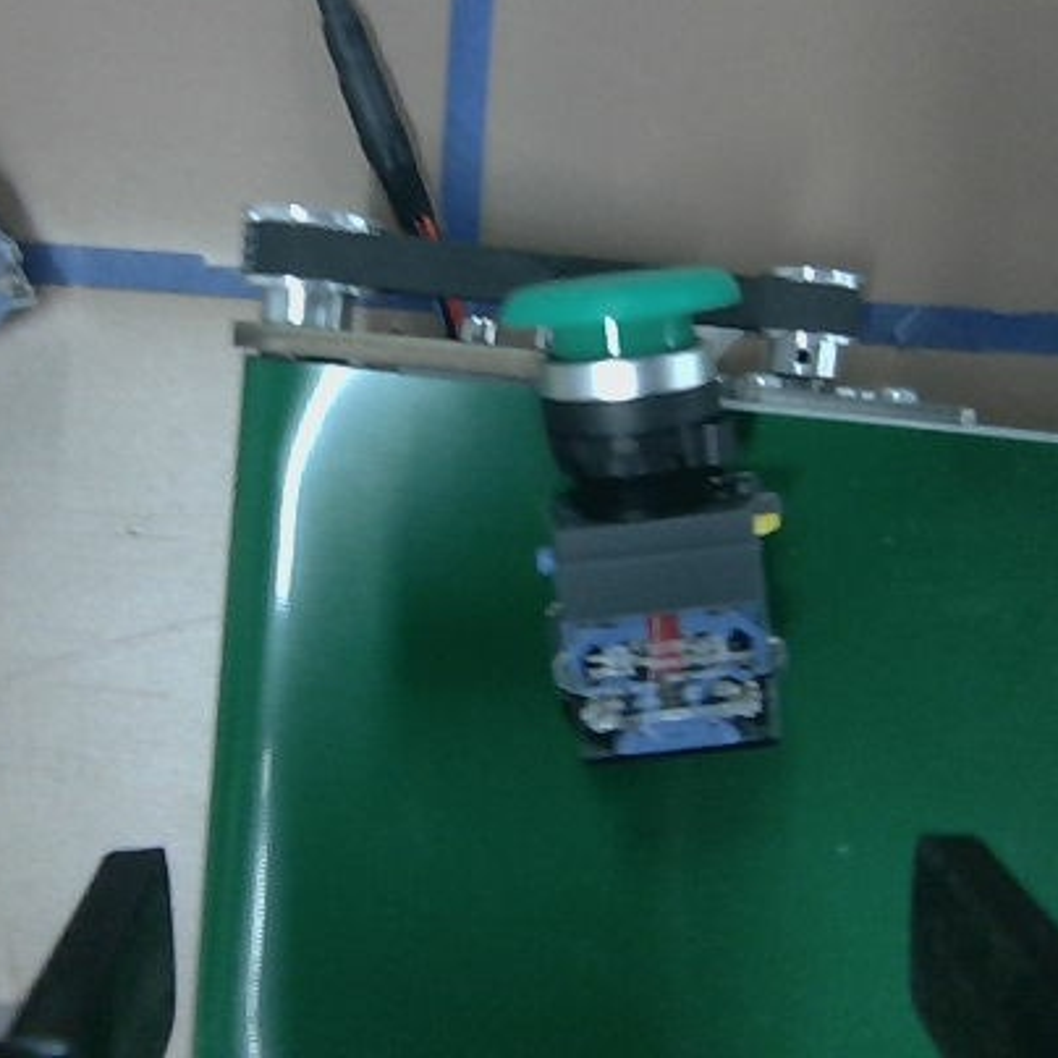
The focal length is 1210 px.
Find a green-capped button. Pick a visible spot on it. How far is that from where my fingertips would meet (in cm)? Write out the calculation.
Where the fingertips would meet: pixel (530, 869), depth ~ 16.0 cm
Green-capped button: pixel (619, 312), depth ~ 20.1 cm
Ahead = object depth - fingertip depth = 20.1 - 16.0 = 4.1 cm
Right of the fingertips ~ 1.8 cm
Down from the fingertips ~ -7.8 cm
Total distance = sqrt(ahead**2 + right**2 + down**2) = sqrt(4.1**2 + 1.8**2 + (-7.8)**2) = 9.0 cm
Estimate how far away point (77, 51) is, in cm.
29.5
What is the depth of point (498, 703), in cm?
22.5
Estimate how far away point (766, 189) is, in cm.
28.4
